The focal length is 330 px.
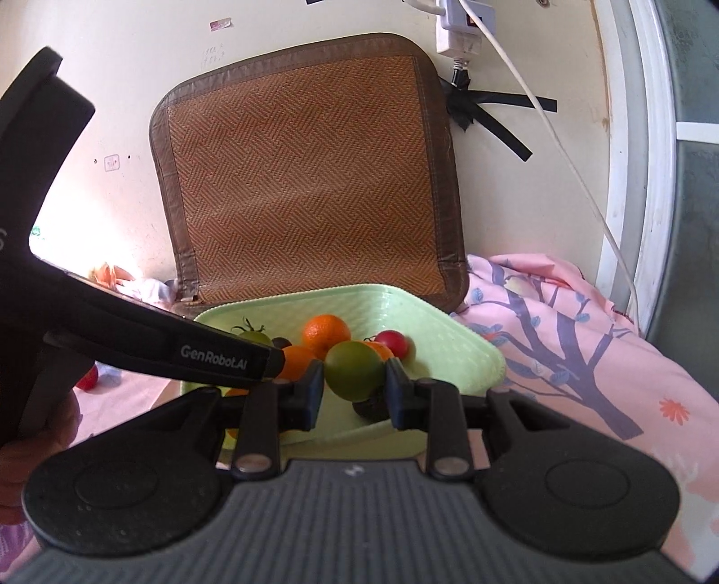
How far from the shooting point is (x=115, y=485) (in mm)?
42

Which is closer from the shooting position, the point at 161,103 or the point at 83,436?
the point at 83,436

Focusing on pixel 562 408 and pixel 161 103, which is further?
pixel 161 103

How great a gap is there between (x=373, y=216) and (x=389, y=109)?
0.425ft

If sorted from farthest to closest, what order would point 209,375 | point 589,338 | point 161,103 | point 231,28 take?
point 161,103, point 231,28, point 589,338, point 209,375

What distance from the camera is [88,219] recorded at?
422 millimetres

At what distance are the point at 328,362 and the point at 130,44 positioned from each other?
0.55 metres

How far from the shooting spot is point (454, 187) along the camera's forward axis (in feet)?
1.23

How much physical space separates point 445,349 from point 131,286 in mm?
455

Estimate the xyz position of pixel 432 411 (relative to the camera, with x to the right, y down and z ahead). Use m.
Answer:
(0.021, 0.031, 0.080)

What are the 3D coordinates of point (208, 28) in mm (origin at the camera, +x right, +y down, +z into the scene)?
(-195, -355, 321)

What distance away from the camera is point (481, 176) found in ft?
1.28

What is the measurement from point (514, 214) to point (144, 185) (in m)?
0.52

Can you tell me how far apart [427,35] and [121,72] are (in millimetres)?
445

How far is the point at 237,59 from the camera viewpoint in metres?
0.34

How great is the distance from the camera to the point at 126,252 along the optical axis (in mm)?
443

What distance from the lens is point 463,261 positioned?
40.3 cm

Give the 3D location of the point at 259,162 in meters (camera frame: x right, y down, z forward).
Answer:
(-0.112, -0.154, 0.379)

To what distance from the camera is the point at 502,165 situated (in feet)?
1.25

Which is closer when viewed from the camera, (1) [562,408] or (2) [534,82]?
(1) [562,408]

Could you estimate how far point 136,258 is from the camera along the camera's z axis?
1.466ft

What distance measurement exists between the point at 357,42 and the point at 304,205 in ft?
0.71

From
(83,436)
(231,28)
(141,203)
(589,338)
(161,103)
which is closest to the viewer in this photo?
(83,436)
